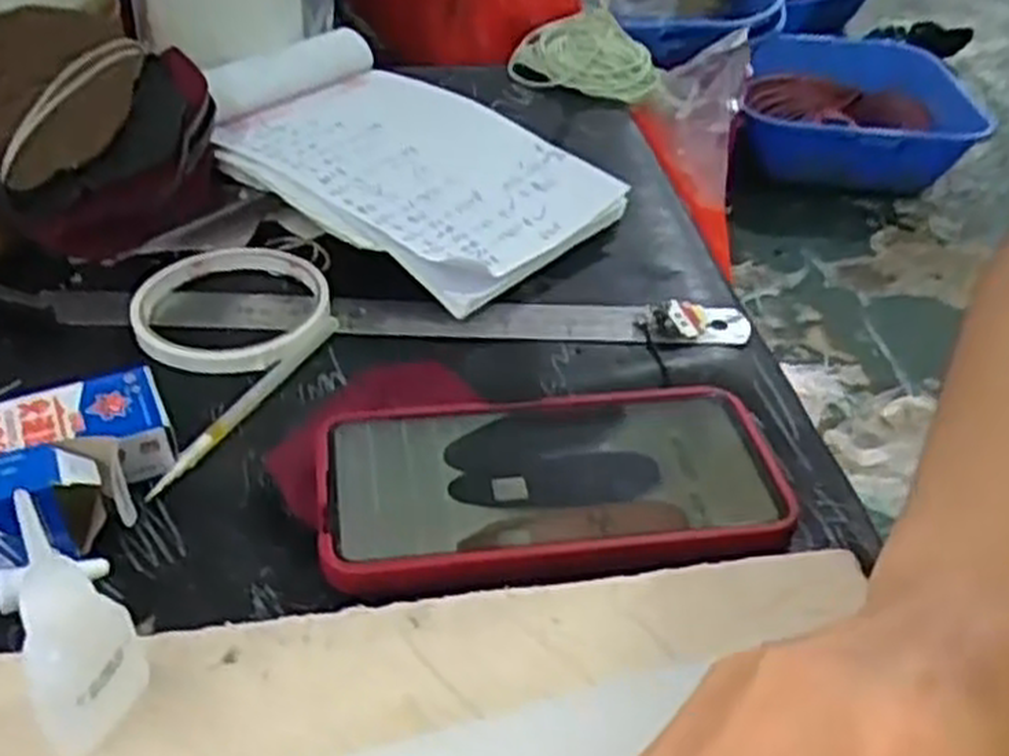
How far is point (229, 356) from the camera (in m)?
0.444
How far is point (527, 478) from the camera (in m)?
0.359
